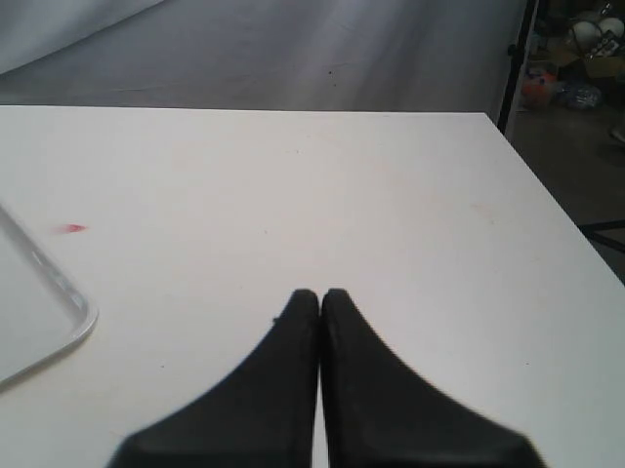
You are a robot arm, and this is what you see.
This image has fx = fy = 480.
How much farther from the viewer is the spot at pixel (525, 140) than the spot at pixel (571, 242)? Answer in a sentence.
I'd say 1.8 m.

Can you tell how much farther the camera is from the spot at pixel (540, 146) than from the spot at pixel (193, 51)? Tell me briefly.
by 0.9 m

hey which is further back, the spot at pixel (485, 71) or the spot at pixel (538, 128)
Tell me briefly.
Probably the spot at pixel (538, 128).

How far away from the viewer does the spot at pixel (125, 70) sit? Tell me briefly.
Roughly 1.3 m.

